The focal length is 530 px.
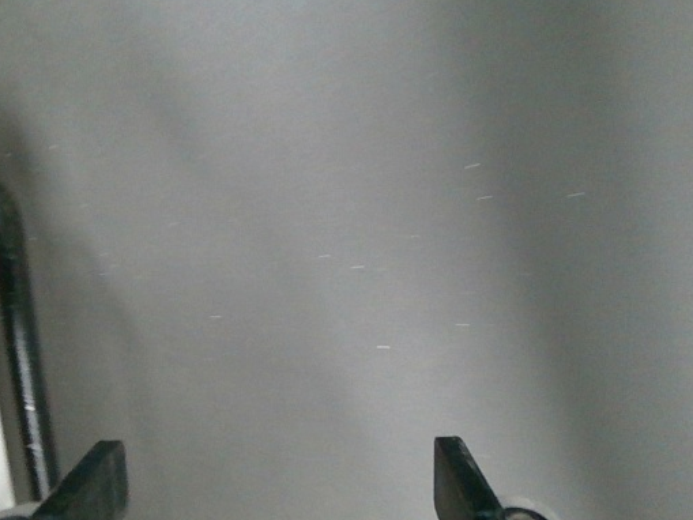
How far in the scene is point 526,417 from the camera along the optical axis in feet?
1.30

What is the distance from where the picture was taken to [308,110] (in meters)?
0.32

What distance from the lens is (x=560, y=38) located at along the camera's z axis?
1.107 ft

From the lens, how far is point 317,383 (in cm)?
36.7

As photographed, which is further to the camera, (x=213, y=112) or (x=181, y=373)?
(x=181, y=373)

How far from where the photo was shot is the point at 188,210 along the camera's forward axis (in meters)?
0.33

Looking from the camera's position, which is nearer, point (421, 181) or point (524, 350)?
point (421, 181)

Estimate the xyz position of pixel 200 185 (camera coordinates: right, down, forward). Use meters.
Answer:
(-0.091, -0.046, 0.324)

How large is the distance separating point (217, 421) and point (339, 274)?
13.5 centimetres

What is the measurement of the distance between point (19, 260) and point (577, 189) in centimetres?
33.0

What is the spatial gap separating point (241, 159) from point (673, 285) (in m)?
0.32

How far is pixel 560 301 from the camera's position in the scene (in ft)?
1.25

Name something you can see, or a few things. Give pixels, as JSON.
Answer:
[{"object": "black handle", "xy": [14, 323]}]

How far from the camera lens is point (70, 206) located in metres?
0.31

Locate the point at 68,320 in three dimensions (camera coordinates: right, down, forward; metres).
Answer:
(-0.180, 0.039, 0.329)

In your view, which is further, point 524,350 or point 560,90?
point 524,350

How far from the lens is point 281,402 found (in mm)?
366

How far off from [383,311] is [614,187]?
17.7 centimetres
